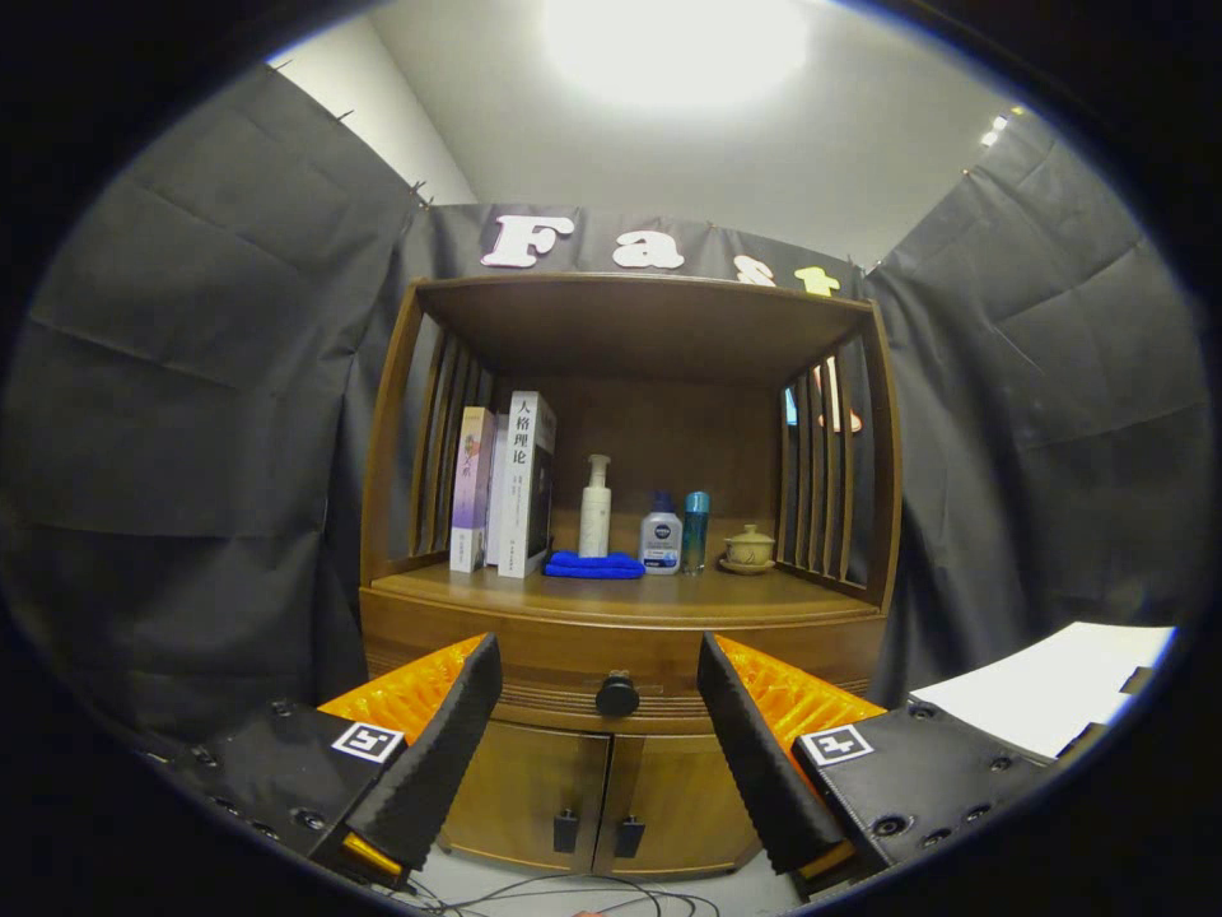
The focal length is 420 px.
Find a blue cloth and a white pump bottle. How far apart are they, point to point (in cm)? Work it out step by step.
Blue cloth: pixel (593, 566), depth ~ 54.4 cm
White pump bottle: pixel (597, 507), depth ~ 61.4 cm
Gap across the image ~ 8.4 cm
Depth gap = 61.4 - 54.4 = 7.0 cm
Straight-line distance = sqrt(gap across the image**2 + depth gap**2) = sqrt(8.4**2 + 7.0**2) = 10.9 cm
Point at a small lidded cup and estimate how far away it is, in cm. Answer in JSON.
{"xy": [749, 548], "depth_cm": 60.3}
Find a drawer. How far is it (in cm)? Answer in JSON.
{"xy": [564, 650], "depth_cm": 34.5}
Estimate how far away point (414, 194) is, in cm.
102.5
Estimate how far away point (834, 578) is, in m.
0.461
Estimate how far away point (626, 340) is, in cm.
55.8
